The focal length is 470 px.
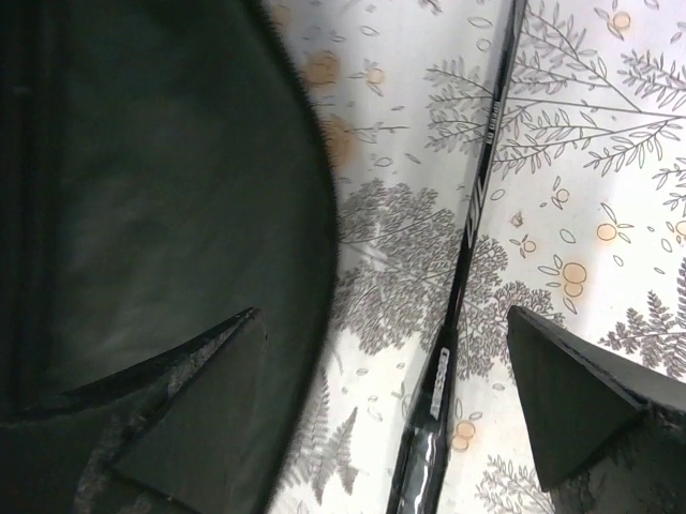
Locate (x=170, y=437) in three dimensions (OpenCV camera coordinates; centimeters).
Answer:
(-3.2, 3.3, 8.8)

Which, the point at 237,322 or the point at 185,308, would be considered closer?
the point at 237,322

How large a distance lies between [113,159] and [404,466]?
220 mm

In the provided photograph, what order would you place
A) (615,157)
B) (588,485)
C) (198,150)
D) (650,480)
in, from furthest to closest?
(198,150) > (615,157) > (588,485) > (650,480)

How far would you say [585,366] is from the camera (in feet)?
0.287

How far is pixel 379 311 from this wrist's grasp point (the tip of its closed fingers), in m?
0.093

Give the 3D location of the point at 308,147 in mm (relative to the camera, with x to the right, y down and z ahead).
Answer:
(-18, -58, 248)

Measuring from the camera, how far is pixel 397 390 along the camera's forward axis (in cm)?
24.1

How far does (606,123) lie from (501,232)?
0.227 ft

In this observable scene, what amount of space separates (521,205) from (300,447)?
17.6cm

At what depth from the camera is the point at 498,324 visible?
223mm

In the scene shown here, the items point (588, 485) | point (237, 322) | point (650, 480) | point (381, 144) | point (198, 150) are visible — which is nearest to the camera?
point (650, 480)

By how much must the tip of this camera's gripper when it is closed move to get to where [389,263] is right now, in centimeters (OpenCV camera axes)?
(1.1, -1.6, 9.0)

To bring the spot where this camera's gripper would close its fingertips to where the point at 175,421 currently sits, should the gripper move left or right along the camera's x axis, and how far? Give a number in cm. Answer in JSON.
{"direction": "left", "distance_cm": 4.5}

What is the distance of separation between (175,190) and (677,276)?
25.5cm

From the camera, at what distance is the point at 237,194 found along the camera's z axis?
10.11 inches

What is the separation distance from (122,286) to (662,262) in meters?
0.274

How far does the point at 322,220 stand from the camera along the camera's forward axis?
24.8cm

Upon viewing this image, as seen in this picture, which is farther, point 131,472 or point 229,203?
point 229,203

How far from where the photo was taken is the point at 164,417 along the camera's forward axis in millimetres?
86

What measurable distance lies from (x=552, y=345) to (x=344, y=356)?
0.156 m

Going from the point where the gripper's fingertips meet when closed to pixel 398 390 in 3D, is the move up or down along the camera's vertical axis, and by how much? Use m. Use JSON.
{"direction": "down", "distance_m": 0.050}

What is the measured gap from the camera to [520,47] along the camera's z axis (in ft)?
0.702

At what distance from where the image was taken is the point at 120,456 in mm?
73

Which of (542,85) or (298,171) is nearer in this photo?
(542,85)

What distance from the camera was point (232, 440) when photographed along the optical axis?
0.120 meters

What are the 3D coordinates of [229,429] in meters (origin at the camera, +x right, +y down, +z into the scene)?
(-0.028, 0.043, 0.118)
